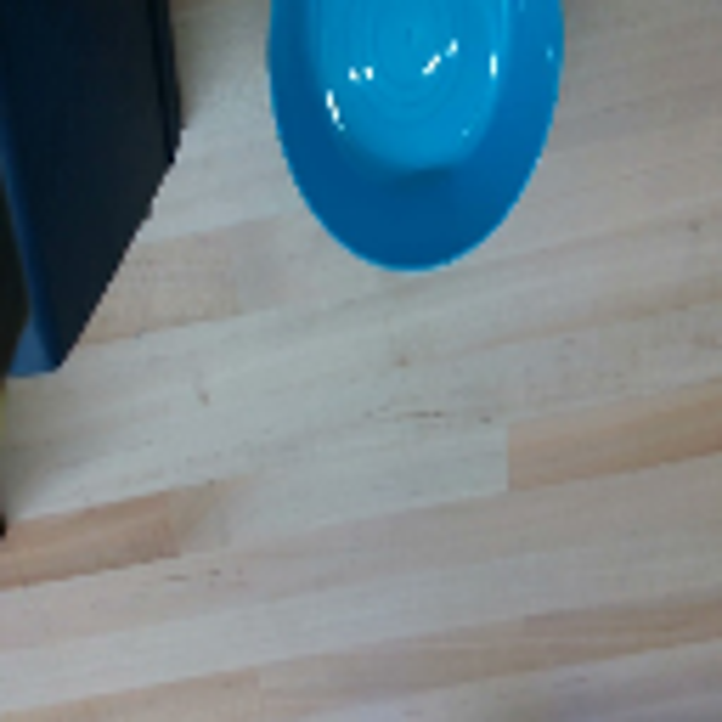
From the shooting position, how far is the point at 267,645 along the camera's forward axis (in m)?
0.43

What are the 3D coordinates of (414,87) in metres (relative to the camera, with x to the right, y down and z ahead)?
(0.024, -0.095, 0.325)

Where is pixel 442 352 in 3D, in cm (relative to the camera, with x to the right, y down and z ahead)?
(4.3, -0.3, 37.0)

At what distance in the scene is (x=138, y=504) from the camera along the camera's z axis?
39.4 centimetres

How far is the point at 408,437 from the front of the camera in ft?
1.27

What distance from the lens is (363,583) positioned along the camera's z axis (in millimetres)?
419

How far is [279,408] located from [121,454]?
0.290 ft

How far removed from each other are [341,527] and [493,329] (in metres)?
0.12

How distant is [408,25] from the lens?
0.32 metres

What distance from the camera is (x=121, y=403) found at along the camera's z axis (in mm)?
371

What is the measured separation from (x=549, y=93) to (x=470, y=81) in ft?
0.12

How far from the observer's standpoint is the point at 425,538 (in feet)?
1.34

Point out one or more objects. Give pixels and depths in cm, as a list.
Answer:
- blue bowl (414, 115): 32.8 cm

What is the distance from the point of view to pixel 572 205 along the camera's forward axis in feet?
1.13

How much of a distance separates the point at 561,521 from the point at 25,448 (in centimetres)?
30.2
